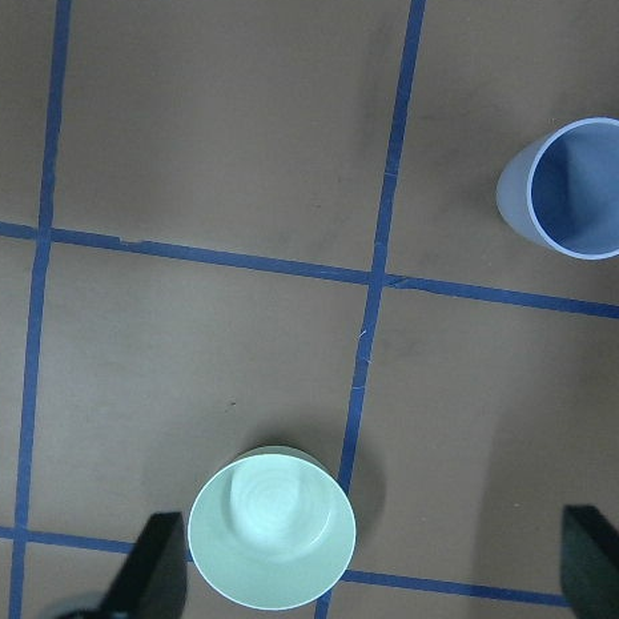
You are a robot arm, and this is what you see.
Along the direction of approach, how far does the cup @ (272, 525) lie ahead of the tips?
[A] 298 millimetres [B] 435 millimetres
[A] 298 millimetres
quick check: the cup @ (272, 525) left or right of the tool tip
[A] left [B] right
[A] left
